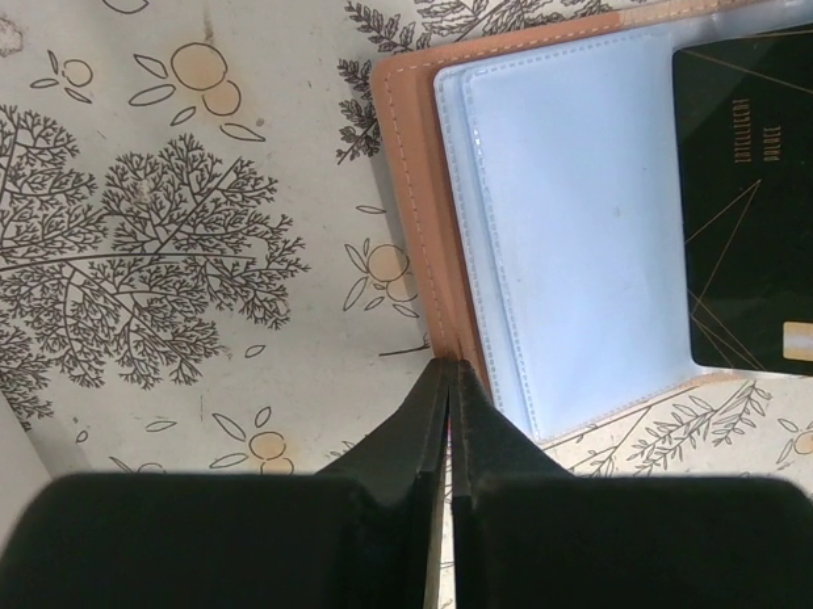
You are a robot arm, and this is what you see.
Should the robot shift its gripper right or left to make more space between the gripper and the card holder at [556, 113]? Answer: Left.
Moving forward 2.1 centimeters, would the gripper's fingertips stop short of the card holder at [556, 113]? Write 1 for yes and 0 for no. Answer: 1
